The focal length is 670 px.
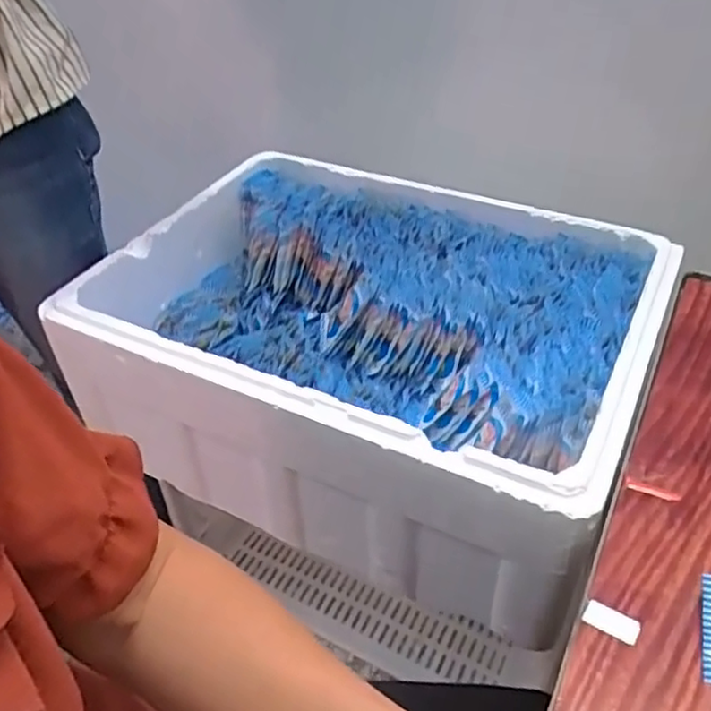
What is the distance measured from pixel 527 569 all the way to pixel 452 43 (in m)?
0.426

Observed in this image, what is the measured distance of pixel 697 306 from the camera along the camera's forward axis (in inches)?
27.03

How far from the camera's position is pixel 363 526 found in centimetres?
62.4

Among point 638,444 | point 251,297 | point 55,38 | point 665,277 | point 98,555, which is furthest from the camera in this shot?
point 251,297

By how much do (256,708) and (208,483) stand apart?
42.7 cm

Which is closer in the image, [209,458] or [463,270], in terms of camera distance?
[209,458]

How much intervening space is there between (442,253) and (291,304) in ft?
0.674

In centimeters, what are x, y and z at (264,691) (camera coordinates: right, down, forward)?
(-4.2, 15.6, 31.1)

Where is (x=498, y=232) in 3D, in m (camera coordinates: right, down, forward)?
(0.173, -0.150, 0.812)

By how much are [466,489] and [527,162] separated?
1.129 ft

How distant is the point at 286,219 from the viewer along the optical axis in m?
0.832

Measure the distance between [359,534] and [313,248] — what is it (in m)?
0.357

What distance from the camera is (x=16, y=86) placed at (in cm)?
58.6

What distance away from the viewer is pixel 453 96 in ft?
2.005

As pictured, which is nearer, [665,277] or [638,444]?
[638,444]

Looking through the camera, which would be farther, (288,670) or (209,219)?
(209,219)

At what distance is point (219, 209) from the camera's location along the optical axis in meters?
0.870

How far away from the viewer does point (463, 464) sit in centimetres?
51.6

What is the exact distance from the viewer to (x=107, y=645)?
0.339 metres

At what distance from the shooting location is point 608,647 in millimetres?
410

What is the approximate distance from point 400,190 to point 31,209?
0.436m

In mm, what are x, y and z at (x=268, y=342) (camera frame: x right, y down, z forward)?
(-107, -16, 823)

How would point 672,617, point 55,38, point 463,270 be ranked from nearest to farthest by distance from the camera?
point 672,617 → point 55,38 → point 463,270
